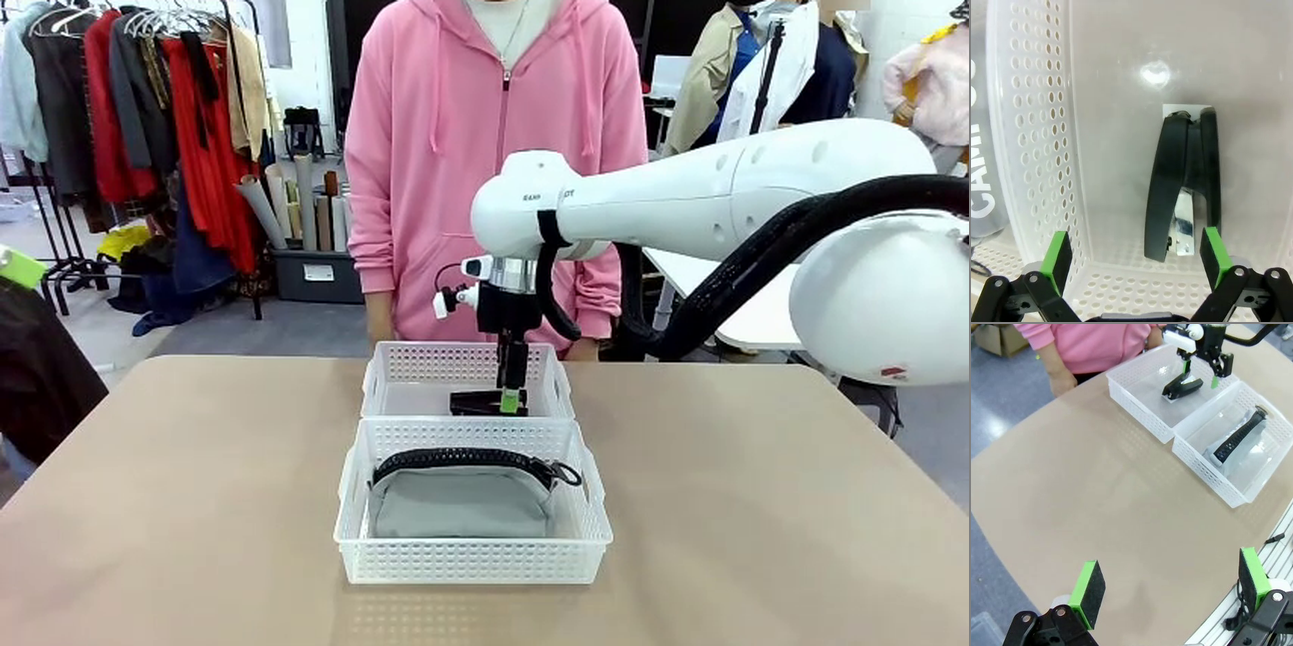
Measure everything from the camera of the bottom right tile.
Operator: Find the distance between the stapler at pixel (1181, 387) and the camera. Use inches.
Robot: 24.1 inches.
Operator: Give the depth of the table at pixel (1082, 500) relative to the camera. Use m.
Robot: 0.501 meters.
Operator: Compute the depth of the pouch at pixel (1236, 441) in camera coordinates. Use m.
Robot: 0.483 meters.
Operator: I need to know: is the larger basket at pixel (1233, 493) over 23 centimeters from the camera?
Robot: Yep.
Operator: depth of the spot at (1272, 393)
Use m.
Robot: 0.701 meters.
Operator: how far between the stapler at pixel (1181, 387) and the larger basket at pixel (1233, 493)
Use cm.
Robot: 31.4 centimeters.
